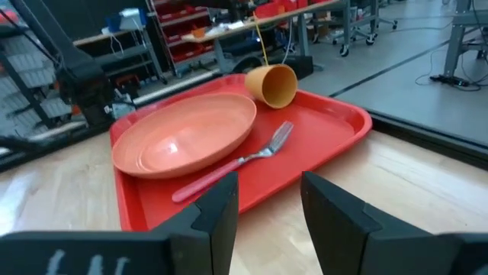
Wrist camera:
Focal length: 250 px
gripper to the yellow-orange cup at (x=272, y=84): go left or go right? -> Should be right.
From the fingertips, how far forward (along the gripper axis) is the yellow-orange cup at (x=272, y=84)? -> Around 419mm forward.
